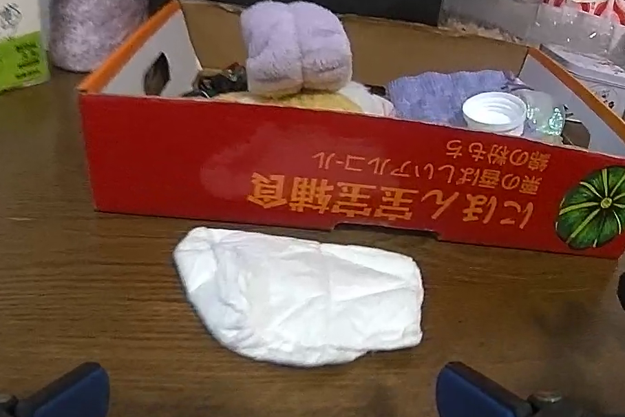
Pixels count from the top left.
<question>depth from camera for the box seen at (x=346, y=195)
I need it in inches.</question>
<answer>About 10.1 in.</answer>
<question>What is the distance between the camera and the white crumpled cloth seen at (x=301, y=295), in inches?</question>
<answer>About 8.5 in.</answer>
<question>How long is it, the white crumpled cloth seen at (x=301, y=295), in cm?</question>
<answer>About 10.5 cm.</answer>
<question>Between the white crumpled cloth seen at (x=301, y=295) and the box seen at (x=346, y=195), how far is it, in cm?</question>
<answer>About 6.5 cm.</answer>
